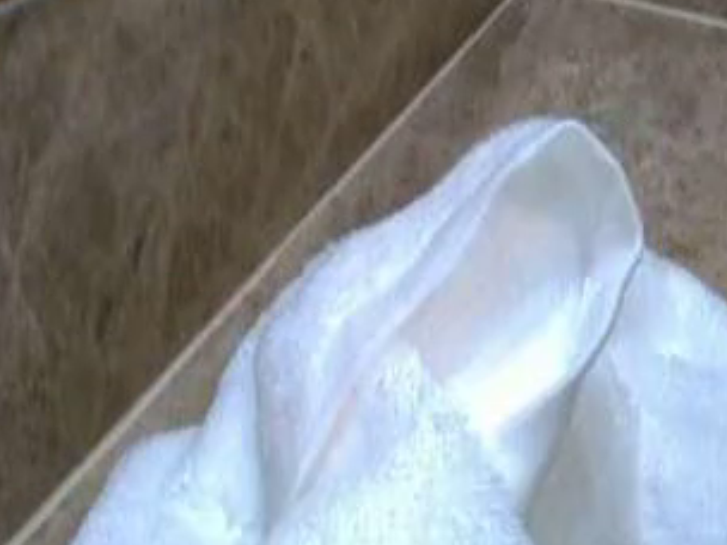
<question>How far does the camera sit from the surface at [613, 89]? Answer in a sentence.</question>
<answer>The scene depth at the surface at [613, 89] is 42.4cm.</answer>
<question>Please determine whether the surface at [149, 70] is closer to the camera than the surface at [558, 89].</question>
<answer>Yes</answer>
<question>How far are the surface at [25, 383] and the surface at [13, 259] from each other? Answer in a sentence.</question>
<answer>The distance from the surface at [25, 383] to the surface at [13, 259] is 3.1cm.</answer>
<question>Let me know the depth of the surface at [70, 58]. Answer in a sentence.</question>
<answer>Measured from the camera, the surface at [70, 58] is 24.1cm away.</answer>
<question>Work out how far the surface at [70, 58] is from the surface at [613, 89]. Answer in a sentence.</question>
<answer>Going straight from the surface at [70, 58] to the surface at [613, 89] covers 29.1cm.</answer>
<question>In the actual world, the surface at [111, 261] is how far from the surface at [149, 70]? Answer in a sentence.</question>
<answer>distance from the surface at [111, 261] to the surface at [149, 70] is roughly 5.0cm</answer>
